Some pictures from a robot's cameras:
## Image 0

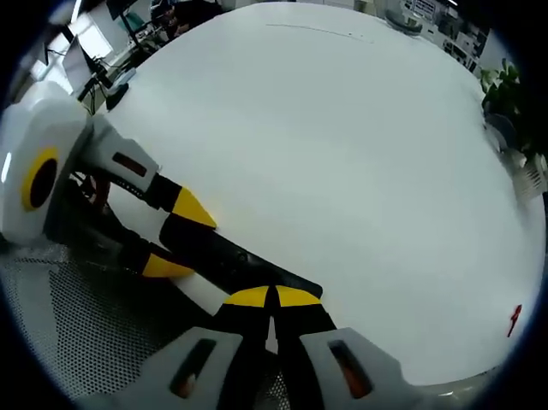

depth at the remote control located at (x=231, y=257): 5.4 inches
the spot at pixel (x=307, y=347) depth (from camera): 1.8 inches
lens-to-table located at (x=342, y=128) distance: 6.7 inches
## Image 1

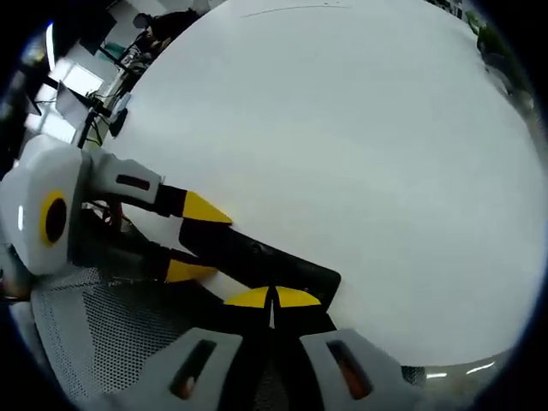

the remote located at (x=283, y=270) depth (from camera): 5.3 inches
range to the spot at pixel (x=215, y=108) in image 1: 8.0 inches
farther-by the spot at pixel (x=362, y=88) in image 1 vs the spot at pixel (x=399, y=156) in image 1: 0.8 inches
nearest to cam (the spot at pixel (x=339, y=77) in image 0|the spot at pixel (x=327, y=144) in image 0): The spot at pixel (x=327, y=144) in image 0
